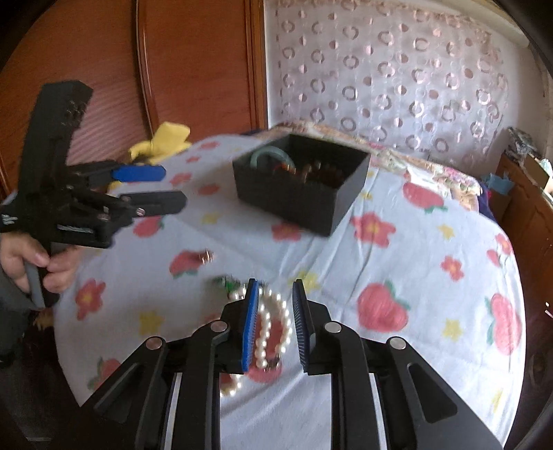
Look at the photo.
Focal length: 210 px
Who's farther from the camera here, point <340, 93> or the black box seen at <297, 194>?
Point <340, 93>

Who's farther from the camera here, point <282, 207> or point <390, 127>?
Point <390, 127>

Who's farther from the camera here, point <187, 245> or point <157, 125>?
Point <157, 125>

